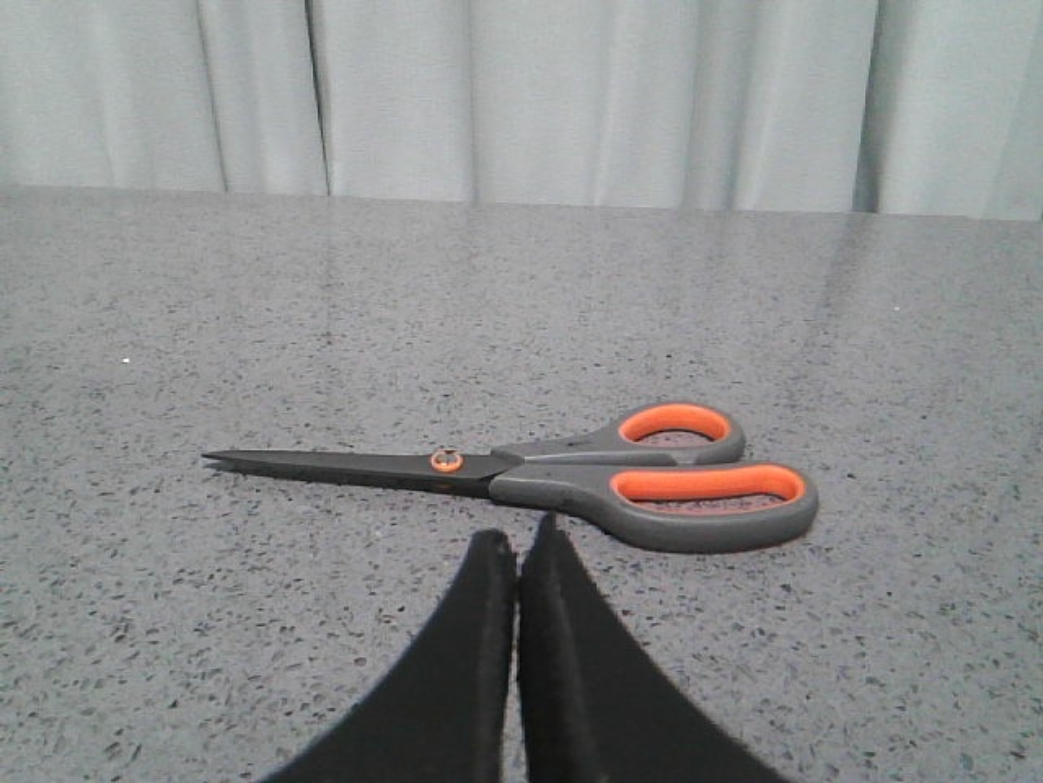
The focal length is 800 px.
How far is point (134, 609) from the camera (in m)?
0.211
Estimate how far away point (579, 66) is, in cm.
55.9
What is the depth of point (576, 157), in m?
0.588
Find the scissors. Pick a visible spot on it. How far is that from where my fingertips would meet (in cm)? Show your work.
Where the fingertips would meet: pixel (519, 587), depth ≈ 11.6 cm
Scissors: pixel (538, 473), depth ≈ 25.8 cm
Forward = object depth − fingertip depth = 25.8 − 11.6 = 14.2 cm
Right of the fingertips ≈ 0.5 cm
Down from the fingertips ≈ 0.4 cm
Distance = √(forward² + right² + down²) = √(14.2² + 0.5² + 0.4²) = 14.2 cm
